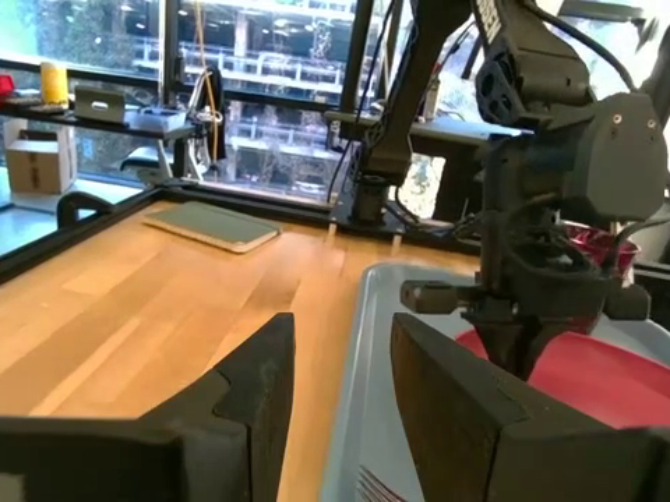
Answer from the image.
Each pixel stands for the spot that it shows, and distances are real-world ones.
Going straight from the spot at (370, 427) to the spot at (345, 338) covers 12.3 cm.
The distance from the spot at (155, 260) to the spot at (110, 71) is 320.1 cm.
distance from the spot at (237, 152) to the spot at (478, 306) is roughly 313.4 cm
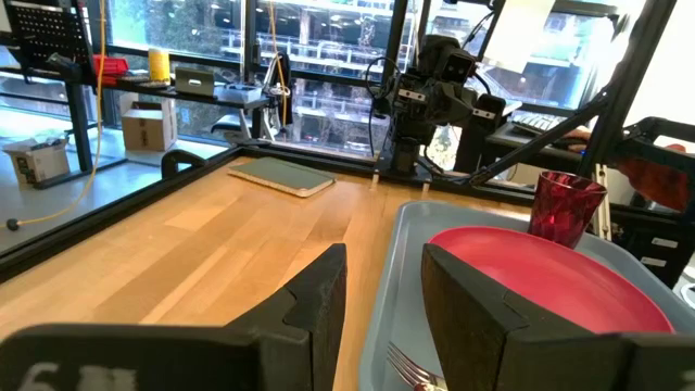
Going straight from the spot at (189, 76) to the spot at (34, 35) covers 91.2 cm.
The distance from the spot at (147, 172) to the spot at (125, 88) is 109.3 cm.
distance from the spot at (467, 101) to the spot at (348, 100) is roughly 279.9 cm
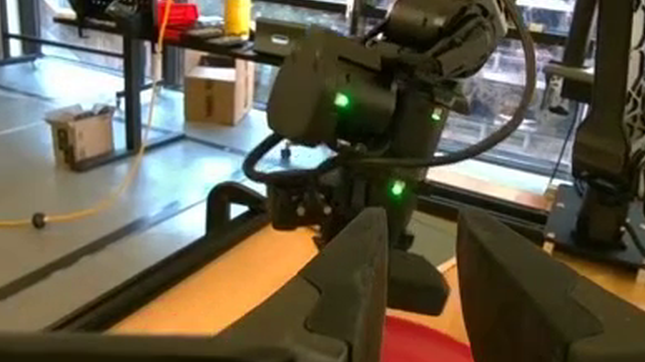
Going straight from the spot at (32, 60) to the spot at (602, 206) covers 481.2 cm.
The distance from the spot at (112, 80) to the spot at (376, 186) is 427.5 cm.
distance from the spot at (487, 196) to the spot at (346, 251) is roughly 71.1 cm
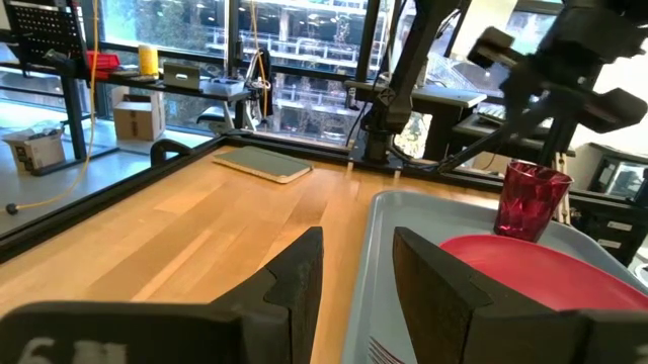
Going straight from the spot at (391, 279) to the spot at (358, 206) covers 19.9 cm.
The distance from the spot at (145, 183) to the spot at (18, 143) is 280.8 cm.
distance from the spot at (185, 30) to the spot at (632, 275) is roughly 366.2 cm
